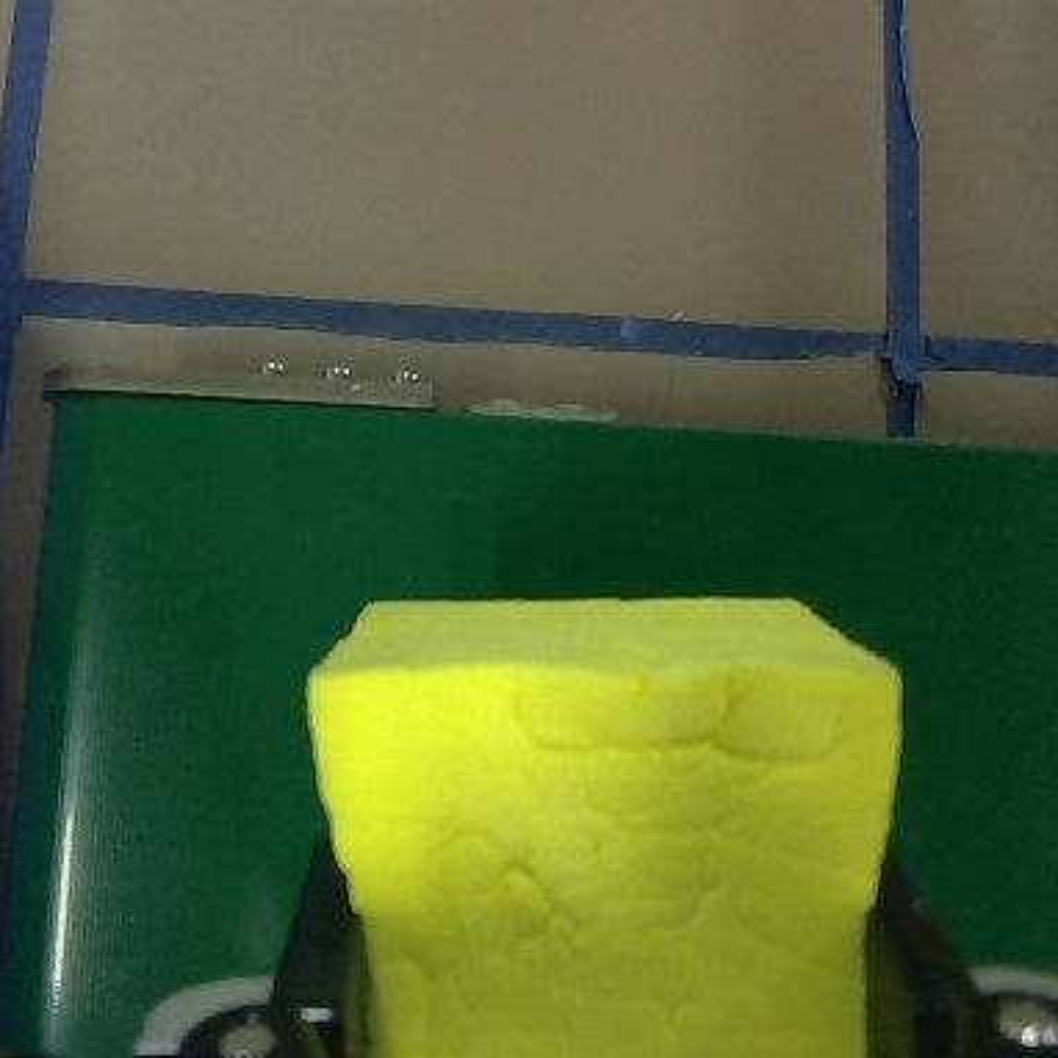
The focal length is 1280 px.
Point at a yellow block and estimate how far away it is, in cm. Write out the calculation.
Pixel: (607, 810)
Endpoints: (339, 854), (882, 854)
Apparent size = 882 - 339 = 543 px
Physical size ≈ 5.7 cm
Depth = focal length × physical size / apparent size = 1280 × 5.7 / 543 = 13.4 cm
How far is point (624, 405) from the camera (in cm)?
34.1
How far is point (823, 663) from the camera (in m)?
0.135
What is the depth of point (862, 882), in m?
0.135
